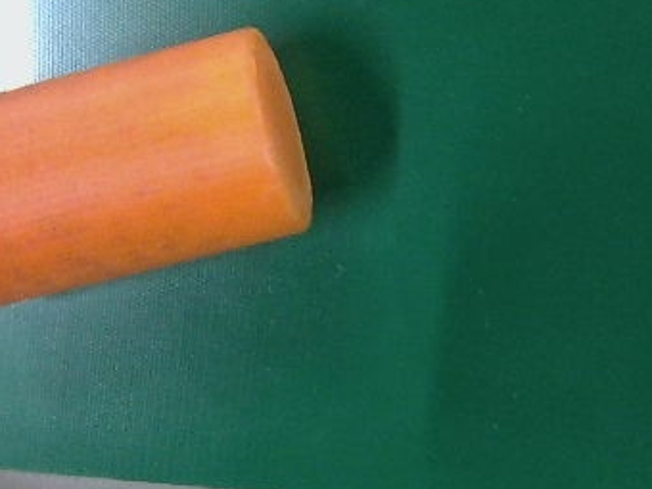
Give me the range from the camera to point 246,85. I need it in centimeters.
About 17.7 centimeters.

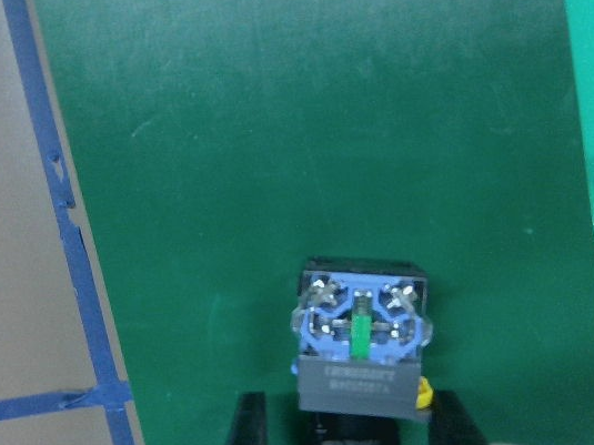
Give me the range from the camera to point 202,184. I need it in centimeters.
About 15.6 centimeters.

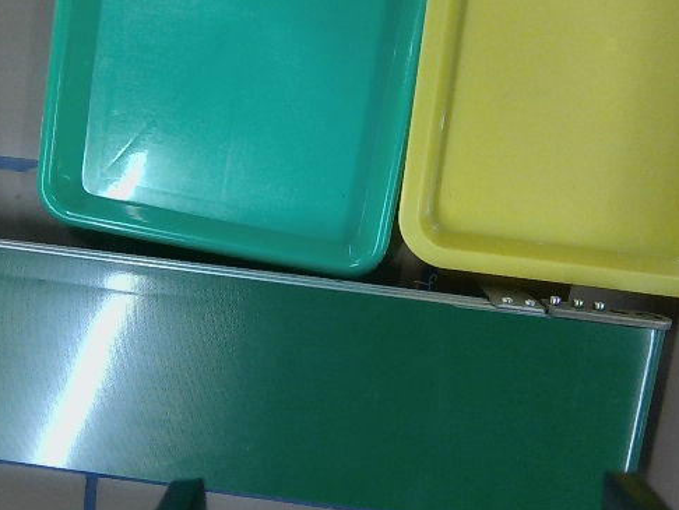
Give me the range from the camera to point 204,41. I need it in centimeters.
About 46.8 centimeters.

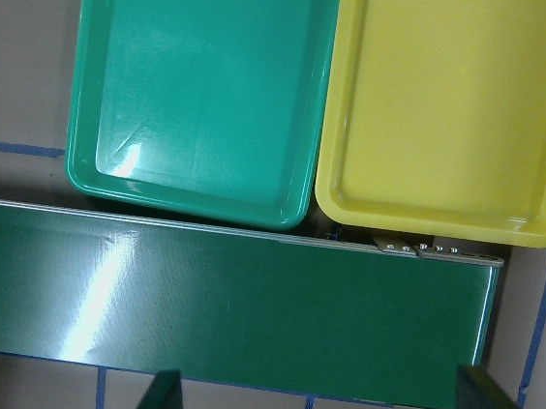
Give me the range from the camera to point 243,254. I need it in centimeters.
About 42.4 centimeters.

